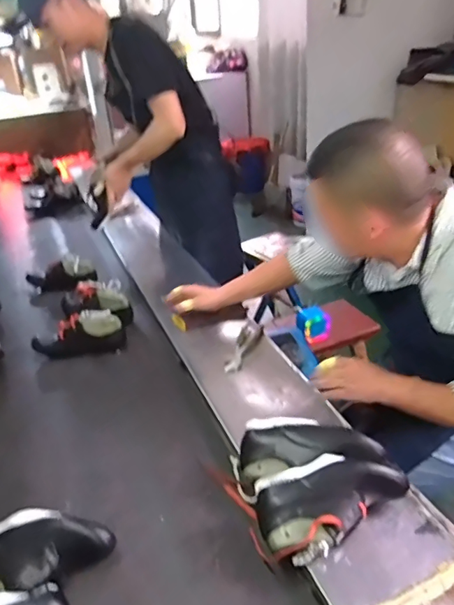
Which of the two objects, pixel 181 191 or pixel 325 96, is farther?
pixel 325 96

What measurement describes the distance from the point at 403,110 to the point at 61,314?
1.81m

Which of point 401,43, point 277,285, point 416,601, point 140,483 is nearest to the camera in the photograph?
point 416,601

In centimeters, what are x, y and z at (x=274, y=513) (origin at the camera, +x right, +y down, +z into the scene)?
(7.5, 33.3, 76.2)

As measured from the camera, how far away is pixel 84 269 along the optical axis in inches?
60.92

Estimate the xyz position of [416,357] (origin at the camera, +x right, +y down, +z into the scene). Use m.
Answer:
(0.394, 0.114, 1.005)

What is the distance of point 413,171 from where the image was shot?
78.6 centimetres

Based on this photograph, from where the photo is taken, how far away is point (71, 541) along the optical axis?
754 millimetres

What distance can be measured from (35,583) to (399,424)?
74.6 cm

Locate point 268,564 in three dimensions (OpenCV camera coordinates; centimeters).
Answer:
(6.5, 40.9, 75.6)

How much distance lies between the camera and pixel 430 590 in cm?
67.7

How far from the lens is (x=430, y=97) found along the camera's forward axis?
213.1cm

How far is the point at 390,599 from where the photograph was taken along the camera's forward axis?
2.202ft

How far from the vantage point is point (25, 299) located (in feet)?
5.00

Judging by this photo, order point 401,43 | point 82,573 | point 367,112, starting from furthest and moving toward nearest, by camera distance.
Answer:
1. point 367,112
2. point 401,43
3. point 82,573

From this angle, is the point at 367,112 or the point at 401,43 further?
the point at 367,112

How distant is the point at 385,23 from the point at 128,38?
1.29 metres

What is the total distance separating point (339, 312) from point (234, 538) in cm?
92.3

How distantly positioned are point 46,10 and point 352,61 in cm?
140.6

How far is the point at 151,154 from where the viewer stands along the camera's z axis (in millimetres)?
1481

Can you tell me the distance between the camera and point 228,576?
0.74 meters

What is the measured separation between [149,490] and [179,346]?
425mm

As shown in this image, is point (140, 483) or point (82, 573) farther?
point (140, 483)
